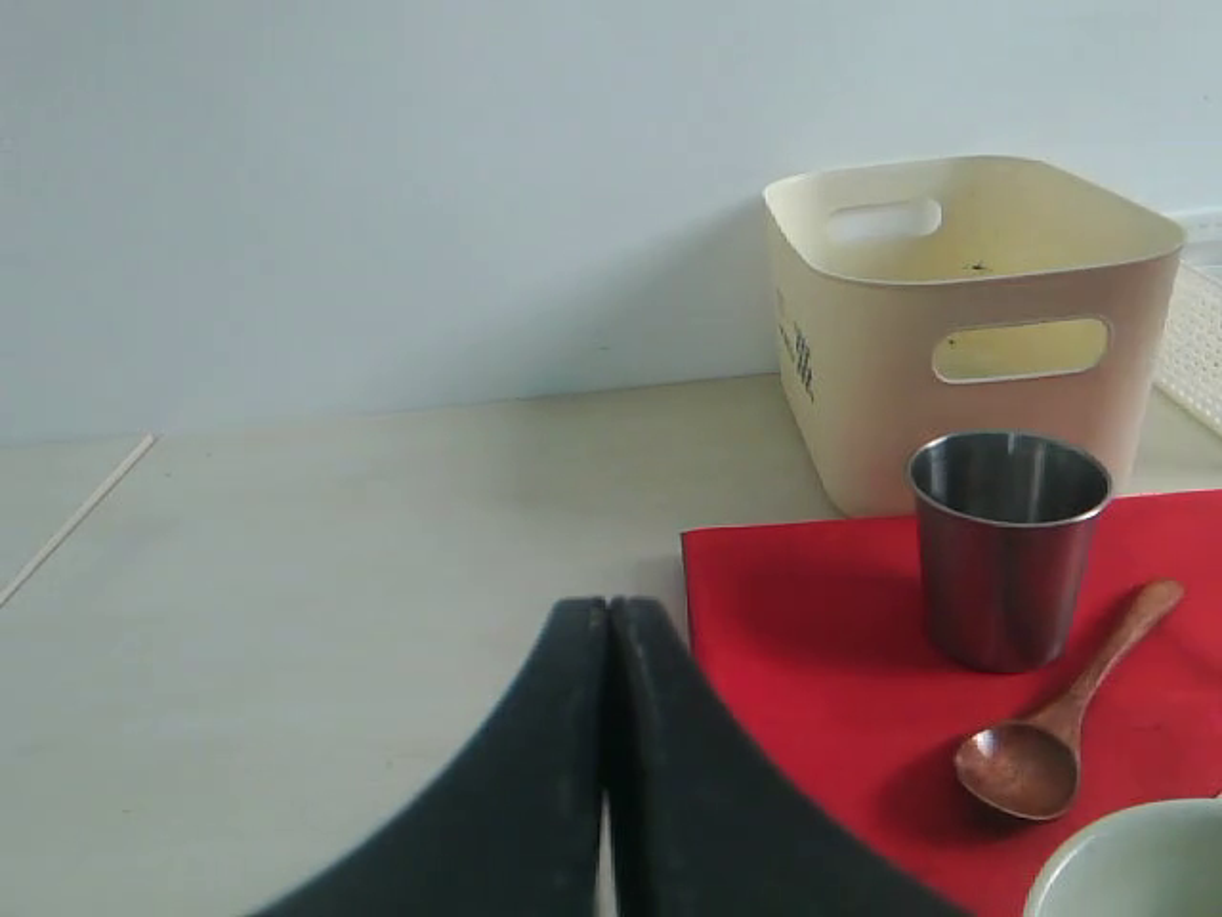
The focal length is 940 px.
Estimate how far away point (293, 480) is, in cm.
61.8
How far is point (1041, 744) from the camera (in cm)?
33.1
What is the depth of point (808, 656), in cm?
39.8
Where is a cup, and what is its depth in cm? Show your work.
Pixel: (1007, 545)
Edge pixels: (1009, 432), (1009, 671)
Span in pixels = 671 − 432 = 239 px
Actual span ≈ 9.6 cm
Depth = focal length × actual span / span in pixels = 940 × 9.6 / 239 = 37.8 cm
